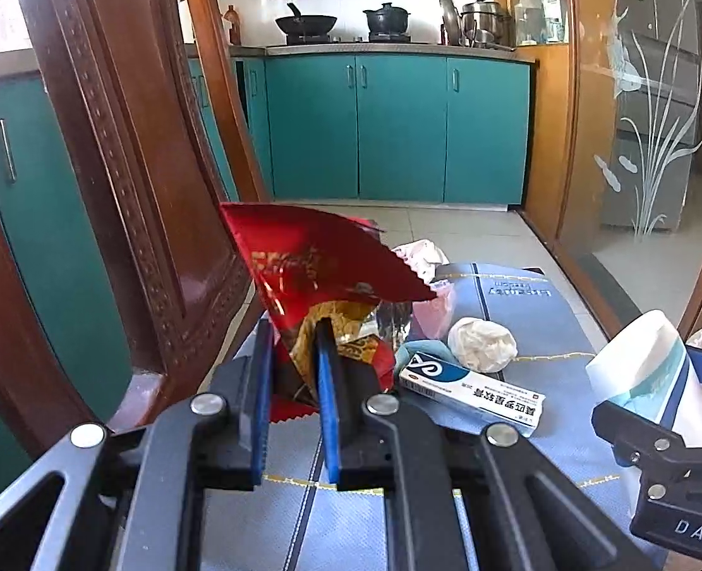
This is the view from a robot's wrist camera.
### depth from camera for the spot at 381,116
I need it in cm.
165.8 cm

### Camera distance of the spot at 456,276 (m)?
0.518 m

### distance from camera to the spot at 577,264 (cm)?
130.0 cm

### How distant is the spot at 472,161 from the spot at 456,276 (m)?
1.426 m

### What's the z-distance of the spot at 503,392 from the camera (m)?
0.318 m

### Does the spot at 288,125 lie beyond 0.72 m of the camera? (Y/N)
Y

